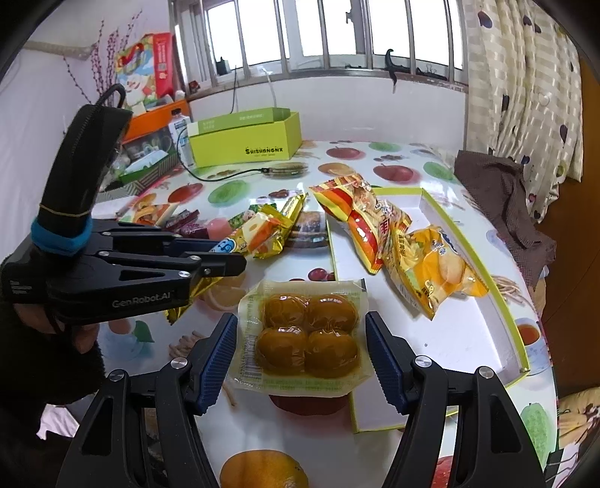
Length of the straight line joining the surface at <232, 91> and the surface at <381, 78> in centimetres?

Approx. 51 cm

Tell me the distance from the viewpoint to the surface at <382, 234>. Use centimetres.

Approx. 22 cm

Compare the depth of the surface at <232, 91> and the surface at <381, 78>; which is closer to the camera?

The surface at <381, 78>

